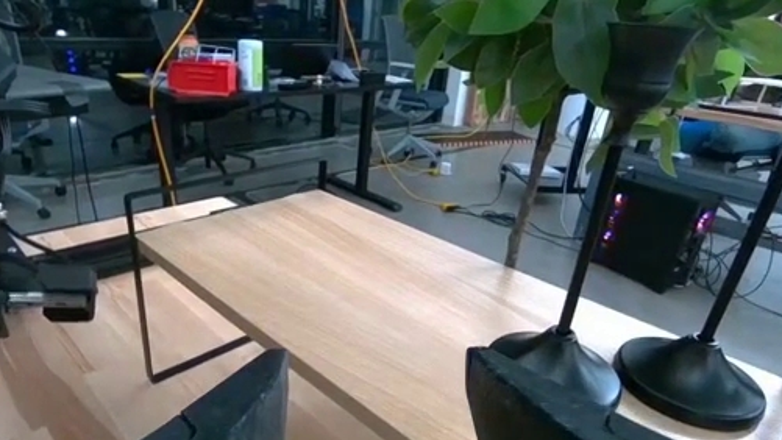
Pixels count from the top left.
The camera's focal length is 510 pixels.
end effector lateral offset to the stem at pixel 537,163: 5.0 inches right
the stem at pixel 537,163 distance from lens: 13.7 inches
